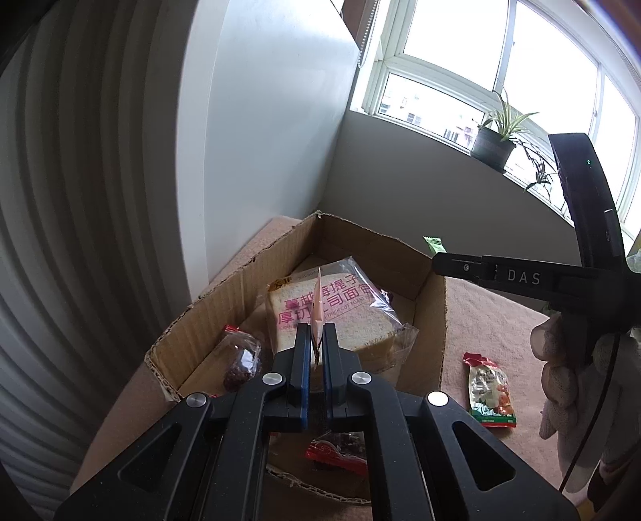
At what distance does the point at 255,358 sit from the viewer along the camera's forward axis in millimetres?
162

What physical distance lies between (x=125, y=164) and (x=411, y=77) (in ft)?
4.992

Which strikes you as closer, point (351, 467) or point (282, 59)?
point (351, 467)

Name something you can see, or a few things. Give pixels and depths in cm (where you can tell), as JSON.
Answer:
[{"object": "open cardboard box", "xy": [240, 281], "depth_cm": 19.4}, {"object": "thin pink packet", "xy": [318, 305]}]

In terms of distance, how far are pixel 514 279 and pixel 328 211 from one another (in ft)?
2.539

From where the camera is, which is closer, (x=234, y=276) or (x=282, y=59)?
(x=234, y=276)

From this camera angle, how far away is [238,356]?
15.9cm

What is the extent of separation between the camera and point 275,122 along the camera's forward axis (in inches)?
11.05

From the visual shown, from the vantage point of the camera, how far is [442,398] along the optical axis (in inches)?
2.57

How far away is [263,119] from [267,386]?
10.87 inches

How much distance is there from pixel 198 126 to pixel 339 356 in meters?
0.177

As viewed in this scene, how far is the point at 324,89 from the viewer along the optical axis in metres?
0.399

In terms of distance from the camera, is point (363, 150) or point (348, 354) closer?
point (348, 354)

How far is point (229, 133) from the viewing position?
19.9 cm

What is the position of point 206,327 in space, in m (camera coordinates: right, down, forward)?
(-0.081, 0.046, 0.168)

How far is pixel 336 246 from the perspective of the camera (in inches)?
12.34

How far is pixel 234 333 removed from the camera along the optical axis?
18.7 centimetres

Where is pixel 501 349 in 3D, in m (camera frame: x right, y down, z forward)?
(0.263, 0.117, 0.261)
